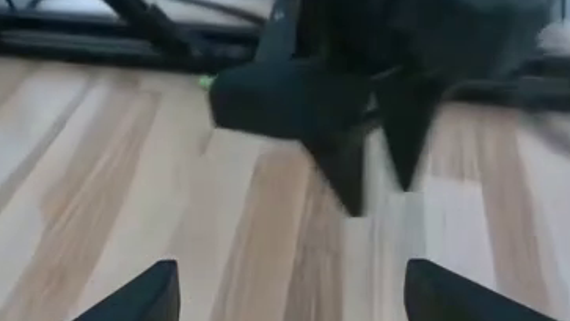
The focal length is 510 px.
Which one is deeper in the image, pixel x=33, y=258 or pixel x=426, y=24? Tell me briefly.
Pixel x=33, y=258 is further away.
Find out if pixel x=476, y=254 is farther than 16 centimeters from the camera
Yes.
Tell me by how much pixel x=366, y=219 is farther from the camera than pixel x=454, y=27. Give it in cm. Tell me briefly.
About 13.9 centimeters further away.
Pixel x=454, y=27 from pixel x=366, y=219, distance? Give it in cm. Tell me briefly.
roughly 17.3 centimeters
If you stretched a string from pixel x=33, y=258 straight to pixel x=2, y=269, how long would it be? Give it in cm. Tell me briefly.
My estimate is 2.1 centimeters.
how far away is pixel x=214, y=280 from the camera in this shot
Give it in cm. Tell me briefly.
Around 32.8 centimeters.
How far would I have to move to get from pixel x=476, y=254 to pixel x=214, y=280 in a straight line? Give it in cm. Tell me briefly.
About 17.8 centimeters, straight-line.
